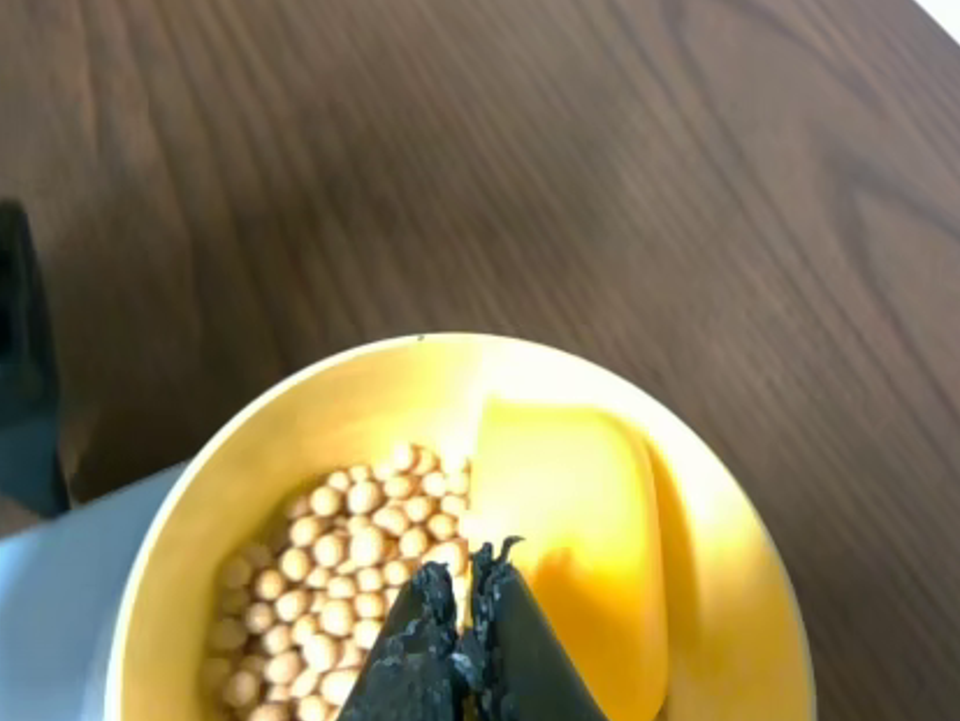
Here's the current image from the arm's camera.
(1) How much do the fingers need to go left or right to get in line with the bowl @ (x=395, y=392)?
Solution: Left 0.009 m.
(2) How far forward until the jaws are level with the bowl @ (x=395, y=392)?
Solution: 0.063 m.
